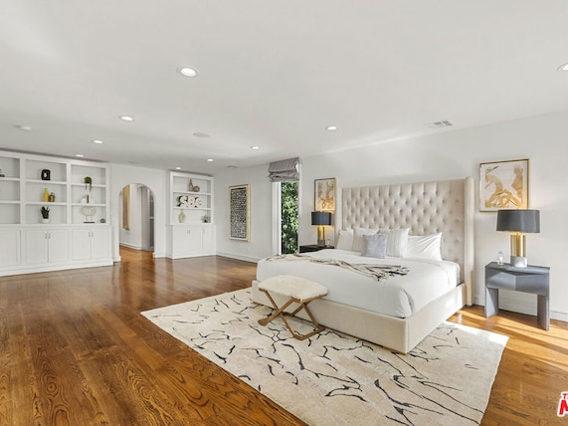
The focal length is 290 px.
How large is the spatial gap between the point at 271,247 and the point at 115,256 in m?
3.96

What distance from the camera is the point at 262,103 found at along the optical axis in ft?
10.5

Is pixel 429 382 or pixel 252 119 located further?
pixel 252 119

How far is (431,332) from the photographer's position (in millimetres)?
2988

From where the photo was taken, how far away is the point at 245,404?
6.24 feet

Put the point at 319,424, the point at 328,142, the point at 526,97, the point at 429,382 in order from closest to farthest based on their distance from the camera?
the point at 319,424 < the point at 429,382 < the point at 526,97 < the point at 328,142

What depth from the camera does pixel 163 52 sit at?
221 cm

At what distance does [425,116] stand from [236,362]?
3.51 m

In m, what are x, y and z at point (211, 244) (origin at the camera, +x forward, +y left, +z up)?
(8.75, 2.21, -0.95)

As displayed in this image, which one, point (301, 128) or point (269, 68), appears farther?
point (301, 128)

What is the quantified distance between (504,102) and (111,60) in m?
3.88

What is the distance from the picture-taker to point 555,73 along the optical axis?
2.48m

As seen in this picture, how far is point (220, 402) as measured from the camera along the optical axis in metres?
1.92

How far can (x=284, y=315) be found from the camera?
3.48m

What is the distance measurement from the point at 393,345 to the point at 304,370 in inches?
33.6

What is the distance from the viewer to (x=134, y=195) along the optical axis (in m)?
10.1

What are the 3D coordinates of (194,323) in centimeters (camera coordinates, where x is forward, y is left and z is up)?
(326, 102, -126)

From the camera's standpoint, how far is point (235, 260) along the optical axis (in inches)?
307

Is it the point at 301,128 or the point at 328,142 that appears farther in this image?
the point at 328,142

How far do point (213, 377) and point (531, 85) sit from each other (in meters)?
3.85

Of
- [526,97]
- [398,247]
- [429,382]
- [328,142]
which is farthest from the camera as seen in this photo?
[328,142]

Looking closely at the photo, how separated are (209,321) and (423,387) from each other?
7.40ft

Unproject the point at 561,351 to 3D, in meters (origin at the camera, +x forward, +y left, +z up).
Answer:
(2.60, -2.55, -1.28)
